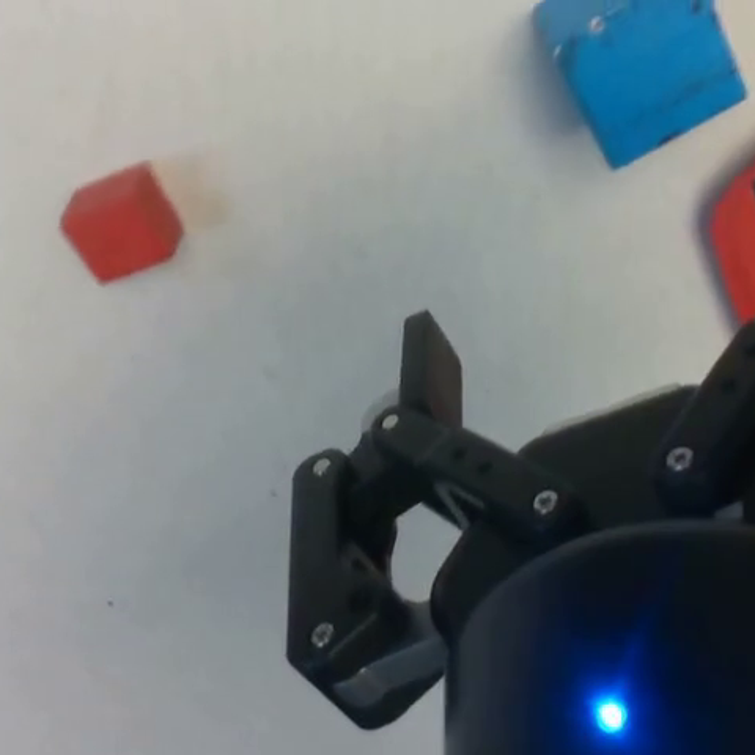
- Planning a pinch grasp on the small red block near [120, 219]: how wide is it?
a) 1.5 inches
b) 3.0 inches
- a
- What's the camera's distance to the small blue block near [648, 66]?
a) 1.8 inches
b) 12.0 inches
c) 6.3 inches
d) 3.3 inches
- b
